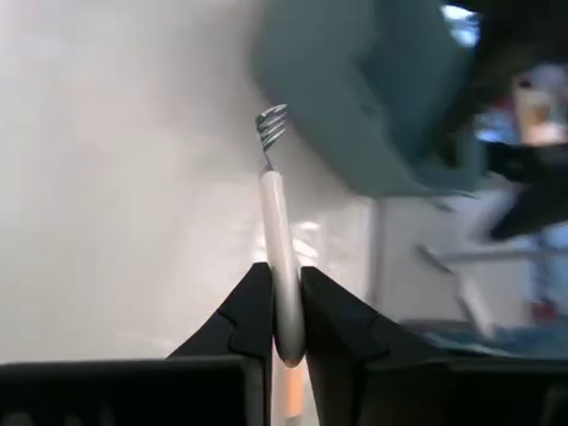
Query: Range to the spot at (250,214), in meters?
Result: about 0.327m
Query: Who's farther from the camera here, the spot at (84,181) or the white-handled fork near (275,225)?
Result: the spot at (84,181)
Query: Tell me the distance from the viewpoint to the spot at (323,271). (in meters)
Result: about 0.405m
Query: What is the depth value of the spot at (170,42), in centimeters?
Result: about 28.1cm
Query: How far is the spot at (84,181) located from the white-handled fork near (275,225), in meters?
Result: about 0.162m
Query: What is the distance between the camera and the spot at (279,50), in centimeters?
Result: about 31.8cm
